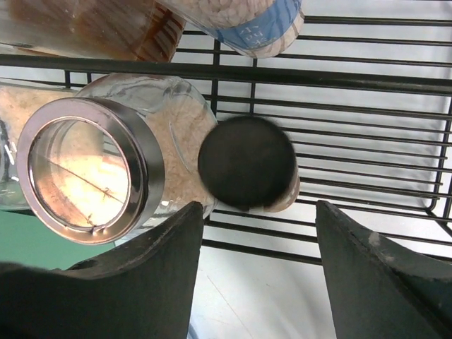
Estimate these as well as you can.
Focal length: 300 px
Input: Check the distance from my fingertips to the silver-lidded jar at (111, 140).
A. 4.1 inches B. 2.9 inches C. 5.8 inches
Output: B
